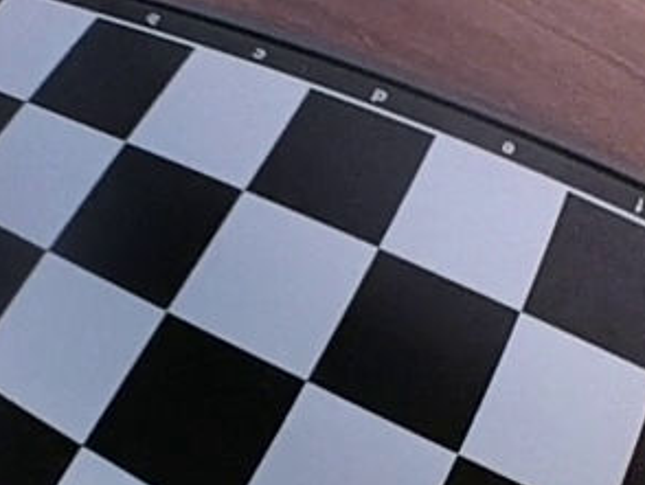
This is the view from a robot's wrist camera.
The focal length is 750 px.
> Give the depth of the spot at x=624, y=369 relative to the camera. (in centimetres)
roughly 13.9 cm
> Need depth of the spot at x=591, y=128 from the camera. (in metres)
roughly 0.186 m
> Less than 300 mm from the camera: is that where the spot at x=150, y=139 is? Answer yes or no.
yes
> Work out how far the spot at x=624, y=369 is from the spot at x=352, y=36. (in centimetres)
roughly 11.5 cm
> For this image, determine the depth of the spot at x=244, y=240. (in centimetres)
roughly 15.3 cm
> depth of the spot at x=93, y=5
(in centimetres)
roughly 18.9 cm
